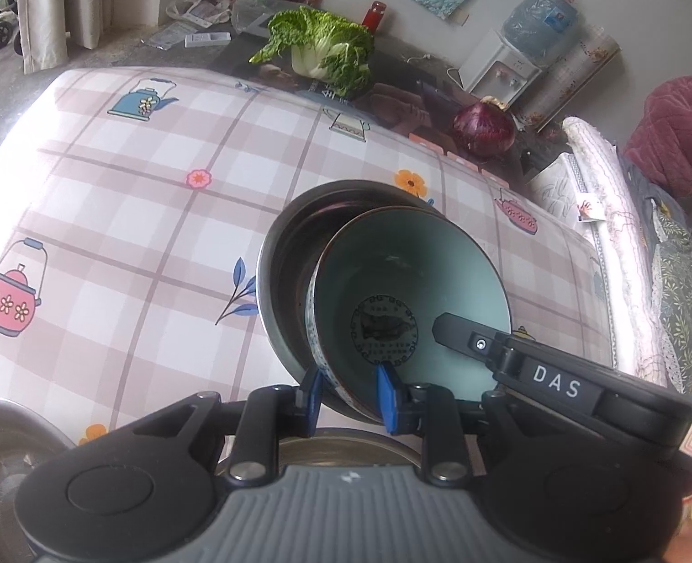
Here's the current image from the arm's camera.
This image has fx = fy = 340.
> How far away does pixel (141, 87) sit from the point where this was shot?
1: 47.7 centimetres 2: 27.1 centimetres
2
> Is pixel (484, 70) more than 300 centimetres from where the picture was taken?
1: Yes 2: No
2
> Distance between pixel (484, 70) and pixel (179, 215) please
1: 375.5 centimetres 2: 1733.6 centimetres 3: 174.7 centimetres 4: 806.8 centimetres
3
